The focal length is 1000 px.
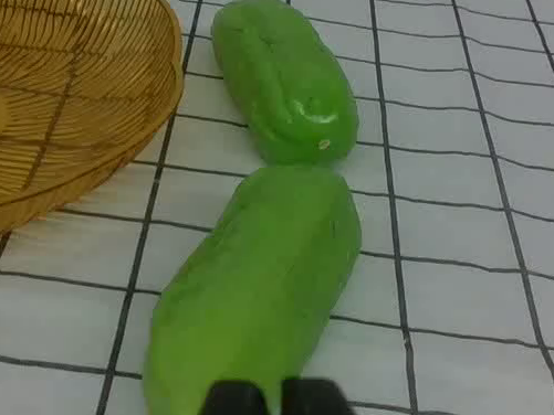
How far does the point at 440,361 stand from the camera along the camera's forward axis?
35.0 cm

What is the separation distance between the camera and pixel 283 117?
41.0 cm

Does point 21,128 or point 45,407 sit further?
point 21,128

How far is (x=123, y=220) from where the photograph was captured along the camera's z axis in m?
0.39

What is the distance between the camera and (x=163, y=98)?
0.41m

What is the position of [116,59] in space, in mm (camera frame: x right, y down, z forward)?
(-73, -68, 456)

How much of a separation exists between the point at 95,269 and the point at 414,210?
0.460 feet

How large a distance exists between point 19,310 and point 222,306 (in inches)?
3.33

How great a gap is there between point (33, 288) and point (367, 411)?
12.1cm

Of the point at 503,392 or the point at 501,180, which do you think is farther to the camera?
the point at 501,180

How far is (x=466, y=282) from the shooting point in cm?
39.0

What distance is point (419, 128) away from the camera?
481mm

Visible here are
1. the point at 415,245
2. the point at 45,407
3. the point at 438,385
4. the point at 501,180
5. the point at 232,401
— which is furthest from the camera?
the point at 501,180

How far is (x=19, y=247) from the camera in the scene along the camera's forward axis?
363mm

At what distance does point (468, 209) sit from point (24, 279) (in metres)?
0.19

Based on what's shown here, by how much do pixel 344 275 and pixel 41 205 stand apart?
0.351 ft

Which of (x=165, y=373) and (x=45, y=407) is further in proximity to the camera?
(x=45, y=407)

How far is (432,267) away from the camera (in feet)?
1.29

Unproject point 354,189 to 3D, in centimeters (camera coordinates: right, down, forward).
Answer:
(3.3, -0.8, 43.0)

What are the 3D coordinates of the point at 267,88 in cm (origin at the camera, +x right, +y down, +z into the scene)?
(-0.4, -5.0, 41.9)

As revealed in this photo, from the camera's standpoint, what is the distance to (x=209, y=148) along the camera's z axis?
1.434 feet

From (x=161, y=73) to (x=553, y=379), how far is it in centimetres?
20.0

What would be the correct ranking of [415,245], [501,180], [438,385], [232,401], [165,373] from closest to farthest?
[232,401] → [165,373] → [438,385] → [415,245] → [501,180]
